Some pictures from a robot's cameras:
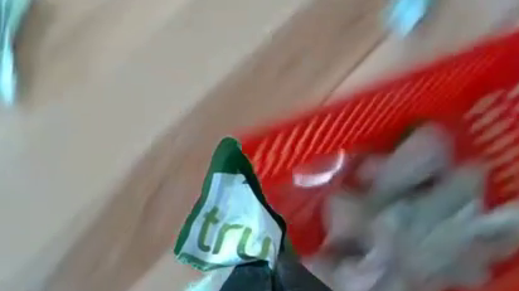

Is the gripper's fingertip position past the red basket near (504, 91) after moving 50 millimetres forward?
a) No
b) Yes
a
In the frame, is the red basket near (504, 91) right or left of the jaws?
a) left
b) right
b
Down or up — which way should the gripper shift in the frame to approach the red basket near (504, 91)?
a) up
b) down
a
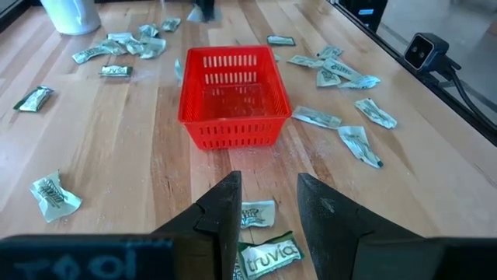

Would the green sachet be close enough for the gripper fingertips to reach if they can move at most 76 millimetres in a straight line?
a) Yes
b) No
b
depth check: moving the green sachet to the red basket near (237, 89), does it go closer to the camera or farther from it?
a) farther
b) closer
a
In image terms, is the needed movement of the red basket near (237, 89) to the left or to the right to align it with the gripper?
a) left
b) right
b
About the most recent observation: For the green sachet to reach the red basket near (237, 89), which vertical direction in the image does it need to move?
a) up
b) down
a
